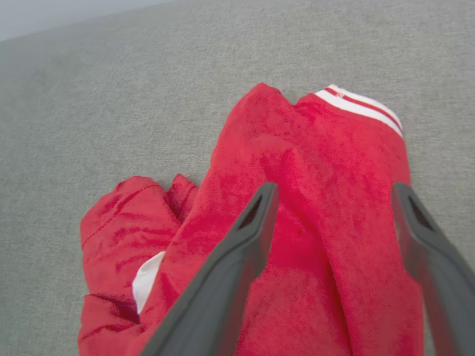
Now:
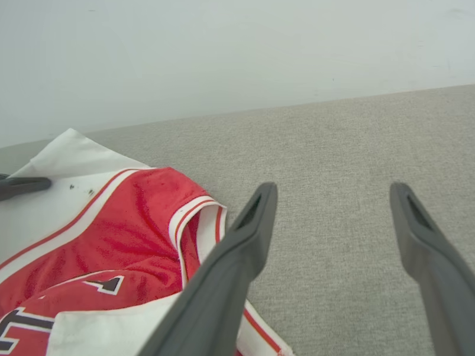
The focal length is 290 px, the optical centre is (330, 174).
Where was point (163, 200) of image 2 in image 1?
moved
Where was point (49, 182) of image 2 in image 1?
moved
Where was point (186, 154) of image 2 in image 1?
[187, 58]
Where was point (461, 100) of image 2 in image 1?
out of view
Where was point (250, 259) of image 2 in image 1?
on the gripper
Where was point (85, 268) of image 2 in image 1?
moved
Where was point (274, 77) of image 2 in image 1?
out of view
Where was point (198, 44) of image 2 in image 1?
out of view
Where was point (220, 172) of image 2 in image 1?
[229, 87]
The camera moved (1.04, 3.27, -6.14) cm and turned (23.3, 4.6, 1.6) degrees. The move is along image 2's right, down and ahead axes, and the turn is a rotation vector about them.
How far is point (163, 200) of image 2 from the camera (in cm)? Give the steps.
Match in image 1: it moved, so can't triangulate
Depth ≈ 23.3 cm
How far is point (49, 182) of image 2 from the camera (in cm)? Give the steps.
Match in image 1: it moved, so can't triangulate
Depth ≈ 25.1 cm
